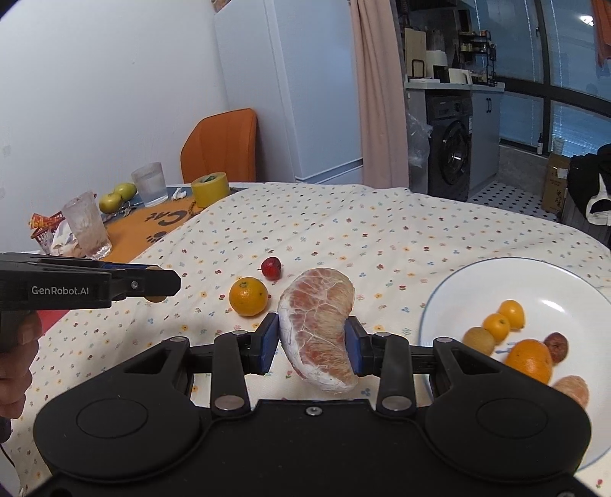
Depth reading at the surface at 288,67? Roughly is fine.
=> 82 cm.
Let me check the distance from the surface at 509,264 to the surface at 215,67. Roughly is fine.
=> 144 cm.
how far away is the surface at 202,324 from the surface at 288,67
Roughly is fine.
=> 90 cm.
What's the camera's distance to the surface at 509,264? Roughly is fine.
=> 22 cm.
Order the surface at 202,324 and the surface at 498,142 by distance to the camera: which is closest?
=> The surface at 202,324.
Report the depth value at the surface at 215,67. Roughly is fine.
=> 111 cm.
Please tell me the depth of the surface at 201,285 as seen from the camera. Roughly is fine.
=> 33 cm.
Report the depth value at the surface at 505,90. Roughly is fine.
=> 181 cm.
